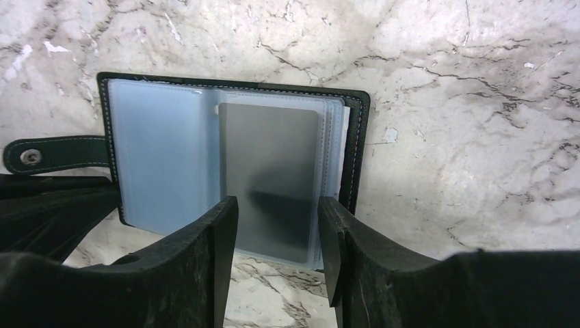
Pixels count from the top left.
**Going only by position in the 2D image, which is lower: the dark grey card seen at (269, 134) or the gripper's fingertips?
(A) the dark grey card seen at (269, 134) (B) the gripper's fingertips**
(B) the gripper's fingertips

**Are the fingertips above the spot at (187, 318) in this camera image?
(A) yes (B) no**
(A) yes

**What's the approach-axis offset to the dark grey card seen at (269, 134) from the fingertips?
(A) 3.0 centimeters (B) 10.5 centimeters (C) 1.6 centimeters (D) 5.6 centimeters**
(A) 3.0 centimeters

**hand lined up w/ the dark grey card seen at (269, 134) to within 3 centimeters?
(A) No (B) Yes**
(B) Yes

